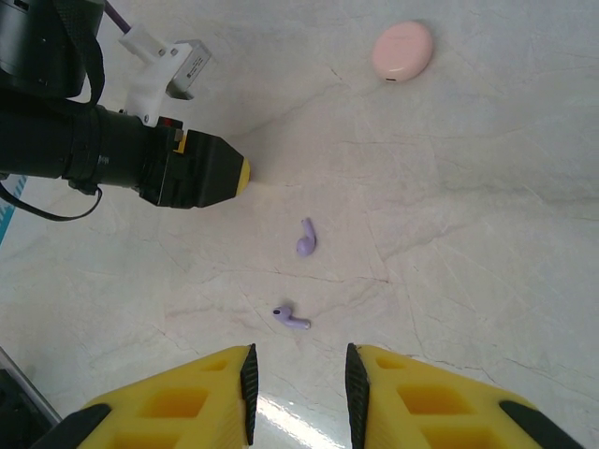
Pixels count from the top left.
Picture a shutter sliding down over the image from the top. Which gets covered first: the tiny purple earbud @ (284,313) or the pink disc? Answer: the pink disc
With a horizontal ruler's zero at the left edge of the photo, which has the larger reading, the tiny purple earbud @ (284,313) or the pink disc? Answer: the pink disc
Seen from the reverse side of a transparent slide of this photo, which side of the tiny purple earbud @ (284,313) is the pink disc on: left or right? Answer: left
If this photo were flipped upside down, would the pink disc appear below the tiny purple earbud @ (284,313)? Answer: yes
